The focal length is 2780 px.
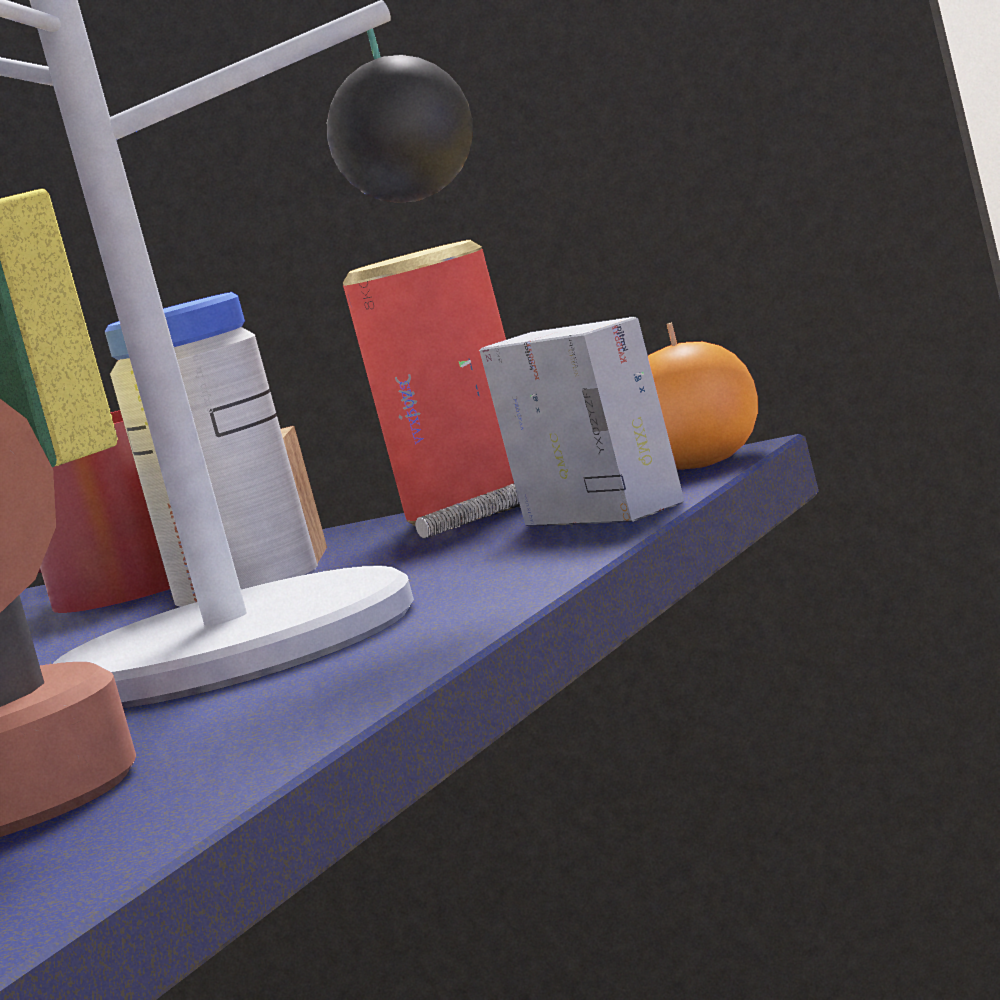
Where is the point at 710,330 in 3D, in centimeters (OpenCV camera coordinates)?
(12.5, -10.1, 165.1)

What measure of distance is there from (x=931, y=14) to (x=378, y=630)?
68.0cm

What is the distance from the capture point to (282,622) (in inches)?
40.23

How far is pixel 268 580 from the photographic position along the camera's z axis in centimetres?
117.8

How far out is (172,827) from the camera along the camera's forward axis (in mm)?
794

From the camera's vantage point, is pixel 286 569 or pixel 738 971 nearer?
pixel 286 569

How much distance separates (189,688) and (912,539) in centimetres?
72.5

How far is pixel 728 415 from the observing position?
47.92 inches

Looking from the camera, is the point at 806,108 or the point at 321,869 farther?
the point at 806,108

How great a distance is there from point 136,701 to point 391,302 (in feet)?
0.998

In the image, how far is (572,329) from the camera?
1.161 meters

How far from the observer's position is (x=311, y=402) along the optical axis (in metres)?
1.768

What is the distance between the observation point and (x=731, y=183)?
162.6 centimetres

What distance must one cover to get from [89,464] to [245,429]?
0.145 meters

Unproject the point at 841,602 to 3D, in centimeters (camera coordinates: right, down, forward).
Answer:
(20.3, 6.1, 165.7)

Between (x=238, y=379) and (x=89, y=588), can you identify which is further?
(x=89, y=588)

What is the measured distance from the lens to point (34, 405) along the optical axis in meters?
1.109
